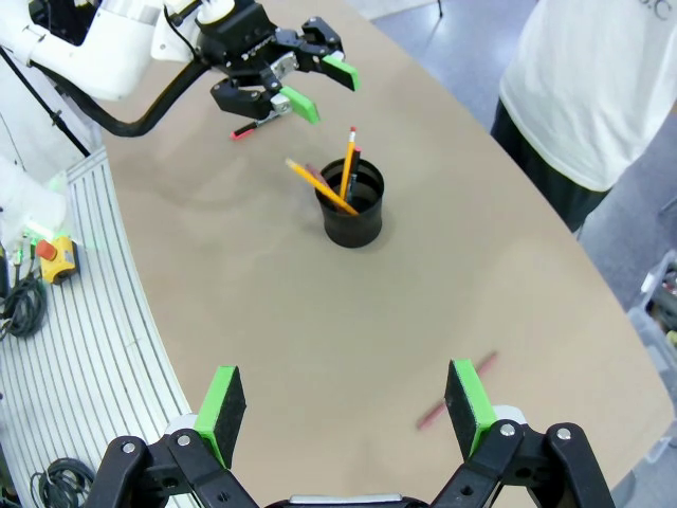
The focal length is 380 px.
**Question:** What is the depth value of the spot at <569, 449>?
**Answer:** Approximately 7.7 centimetres.

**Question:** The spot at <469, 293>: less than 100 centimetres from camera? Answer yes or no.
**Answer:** yes

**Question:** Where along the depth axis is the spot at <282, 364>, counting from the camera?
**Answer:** The camera is 48.1 centimetres from the spot at <282, 364>.

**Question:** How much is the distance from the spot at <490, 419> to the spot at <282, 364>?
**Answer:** ~41.2 centimetres

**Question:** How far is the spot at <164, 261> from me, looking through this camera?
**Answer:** That's 54.6 centimetres.

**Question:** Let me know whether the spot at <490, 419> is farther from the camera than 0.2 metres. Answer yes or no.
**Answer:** no

